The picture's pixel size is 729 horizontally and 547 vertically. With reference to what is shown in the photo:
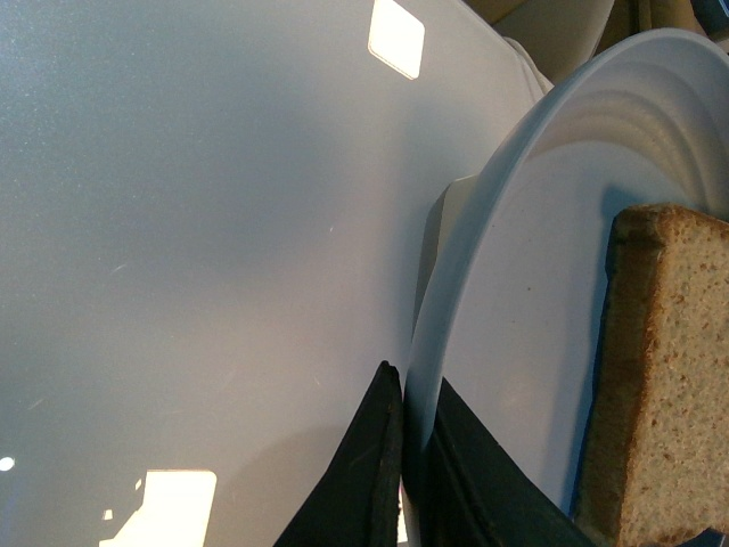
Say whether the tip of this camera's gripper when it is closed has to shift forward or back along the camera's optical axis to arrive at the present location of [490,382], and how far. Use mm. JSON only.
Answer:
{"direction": "forward", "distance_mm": 20}

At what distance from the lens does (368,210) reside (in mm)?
429

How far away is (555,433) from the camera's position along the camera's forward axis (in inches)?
5.56

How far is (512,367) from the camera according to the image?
127 mm

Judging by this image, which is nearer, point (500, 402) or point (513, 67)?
point (500, 402)

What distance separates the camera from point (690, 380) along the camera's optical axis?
5.74 inches

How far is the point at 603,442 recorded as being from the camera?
145mm

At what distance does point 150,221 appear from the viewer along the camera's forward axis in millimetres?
310

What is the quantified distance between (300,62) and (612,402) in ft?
1.22

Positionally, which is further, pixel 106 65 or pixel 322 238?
pixel 322 238

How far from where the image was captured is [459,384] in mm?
115

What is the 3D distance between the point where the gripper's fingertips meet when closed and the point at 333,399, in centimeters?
29.8

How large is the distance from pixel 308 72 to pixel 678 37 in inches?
13.31

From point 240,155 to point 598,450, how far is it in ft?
1.03

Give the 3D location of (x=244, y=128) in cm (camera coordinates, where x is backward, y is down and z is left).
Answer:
(-36.1, -12.0, 9.5)

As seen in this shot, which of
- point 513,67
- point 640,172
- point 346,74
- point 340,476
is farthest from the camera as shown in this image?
point 513,67

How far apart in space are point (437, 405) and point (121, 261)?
0.28 m

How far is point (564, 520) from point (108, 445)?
0.30 metres

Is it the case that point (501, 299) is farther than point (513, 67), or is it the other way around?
point (513, 67)

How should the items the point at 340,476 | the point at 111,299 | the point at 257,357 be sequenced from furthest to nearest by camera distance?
1. the point at 257,357
2. the point at 111,299
3. the point at 340,476

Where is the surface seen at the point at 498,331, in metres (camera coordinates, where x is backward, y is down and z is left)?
(-0.122, 0.014, -0.036)

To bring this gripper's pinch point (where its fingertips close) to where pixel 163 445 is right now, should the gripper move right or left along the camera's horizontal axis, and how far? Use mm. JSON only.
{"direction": "left", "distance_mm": 143}

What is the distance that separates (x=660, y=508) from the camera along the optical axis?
0.14 meters

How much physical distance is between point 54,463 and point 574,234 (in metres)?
0.30

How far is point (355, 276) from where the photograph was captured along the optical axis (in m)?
0.41

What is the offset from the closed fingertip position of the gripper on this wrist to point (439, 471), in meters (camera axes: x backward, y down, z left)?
(0.029, 0.010, -0.003)

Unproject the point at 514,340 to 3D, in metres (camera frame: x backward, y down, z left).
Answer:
(-0.126, 0.017, -0.042)
